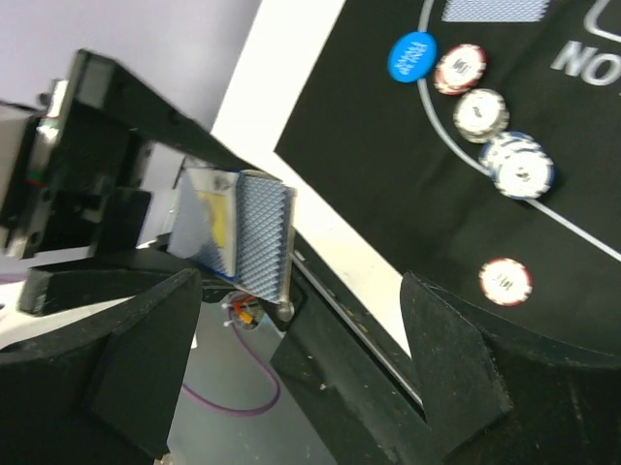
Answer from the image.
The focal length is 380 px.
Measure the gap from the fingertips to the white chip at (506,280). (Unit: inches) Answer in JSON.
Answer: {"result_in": 9.5}
